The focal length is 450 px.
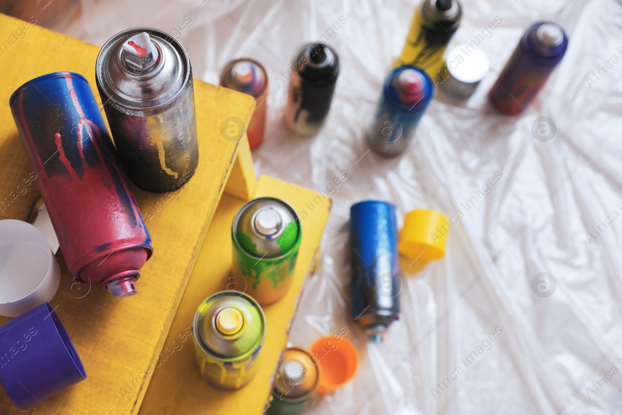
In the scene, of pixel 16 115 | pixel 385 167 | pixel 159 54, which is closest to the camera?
pixel 159 54

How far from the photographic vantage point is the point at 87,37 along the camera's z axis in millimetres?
997

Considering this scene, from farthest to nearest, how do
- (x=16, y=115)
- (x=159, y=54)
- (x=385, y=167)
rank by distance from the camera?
(x=385, y=167) > (x=16, y=115) > (x=159, y=54)

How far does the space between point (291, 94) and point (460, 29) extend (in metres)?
0.50

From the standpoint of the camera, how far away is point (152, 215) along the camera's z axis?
52 cm

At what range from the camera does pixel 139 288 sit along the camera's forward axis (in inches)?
19.6

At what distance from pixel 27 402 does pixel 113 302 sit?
0.38ft

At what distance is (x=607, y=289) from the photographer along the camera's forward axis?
93cm

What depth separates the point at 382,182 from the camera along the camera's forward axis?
100cm

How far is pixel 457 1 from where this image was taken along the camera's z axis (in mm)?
917

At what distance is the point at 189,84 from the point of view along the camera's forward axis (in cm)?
42

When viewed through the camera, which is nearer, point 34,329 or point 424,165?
point 34,329

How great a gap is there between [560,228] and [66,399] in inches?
37.2

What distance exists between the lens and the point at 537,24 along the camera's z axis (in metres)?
0.92

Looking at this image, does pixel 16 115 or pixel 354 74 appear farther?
pixel 354 74

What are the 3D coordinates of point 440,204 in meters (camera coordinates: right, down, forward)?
(0.28, -0.01, 0.98)

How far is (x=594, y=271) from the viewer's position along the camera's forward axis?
942 mm

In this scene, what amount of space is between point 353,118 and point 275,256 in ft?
1.88

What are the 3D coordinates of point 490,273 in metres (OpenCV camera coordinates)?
(0.37, 0.14, 0.93)

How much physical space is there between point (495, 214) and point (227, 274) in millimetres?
607

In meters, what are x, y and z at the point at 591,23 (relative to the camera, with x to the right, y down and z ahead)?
(0.69, -0.45, 1.12)

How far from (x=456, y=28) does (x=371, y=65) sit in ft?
0.75

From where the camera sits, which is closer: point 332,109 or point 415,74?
point 415,74
